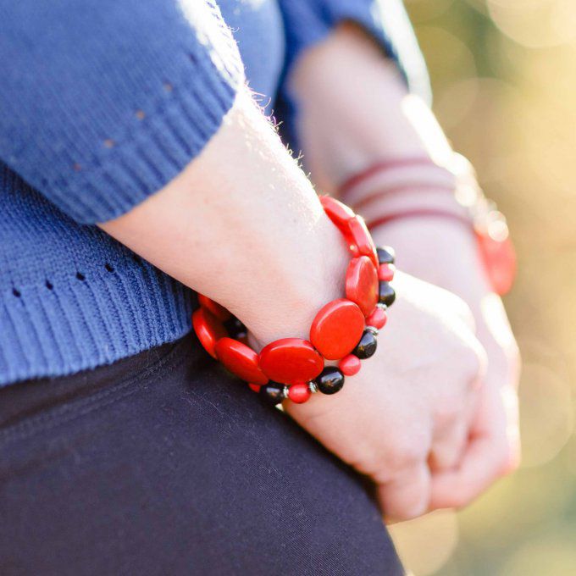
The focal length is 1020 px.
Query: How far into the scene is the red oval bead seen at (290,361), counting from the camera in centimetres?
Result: 35.6 cm
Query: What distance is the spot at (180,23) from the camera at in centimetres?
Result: 31.1 cm
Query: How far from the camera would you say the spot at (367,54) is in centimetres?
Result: 49.2 cm
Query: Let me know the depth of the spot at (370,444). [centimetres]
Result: 38.6 cm
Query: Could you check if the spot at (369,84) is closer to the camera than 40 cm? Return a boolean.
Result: false
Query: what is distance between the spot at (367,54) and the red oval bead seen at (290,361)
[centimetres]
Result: 19.8 cm
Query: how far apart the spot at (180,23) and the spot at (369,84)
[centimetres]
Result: 19.8 cm
